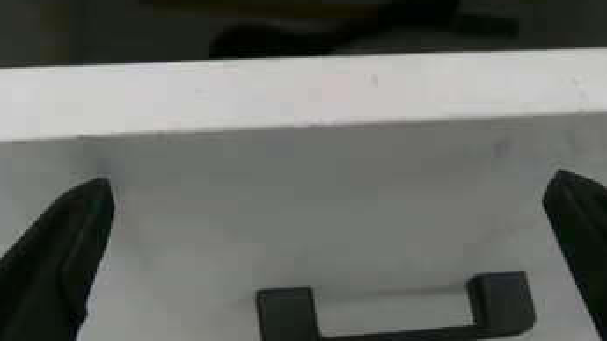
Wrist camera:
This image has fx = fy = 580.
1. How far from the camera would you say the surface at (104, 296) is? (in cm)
around 18.9 cm
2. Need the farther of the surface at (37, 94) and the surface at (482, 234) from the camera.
the surface at (482, 234)
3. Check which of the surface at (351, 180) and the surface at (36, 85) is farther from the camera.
the surface at (351, 180)
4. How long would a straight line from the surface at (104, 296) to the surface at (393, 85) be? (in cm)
around 12.0 cm
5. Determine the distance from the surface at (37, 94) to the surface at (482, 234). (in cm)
around 12.8 cm
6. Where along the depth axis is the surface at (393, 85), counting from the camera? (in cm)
around 13.3 cm
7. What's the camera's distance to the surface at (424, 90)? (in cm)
around 13.3 cm
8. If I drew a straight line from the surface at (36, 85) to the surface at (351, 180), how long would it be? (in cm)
around 7.5 cm
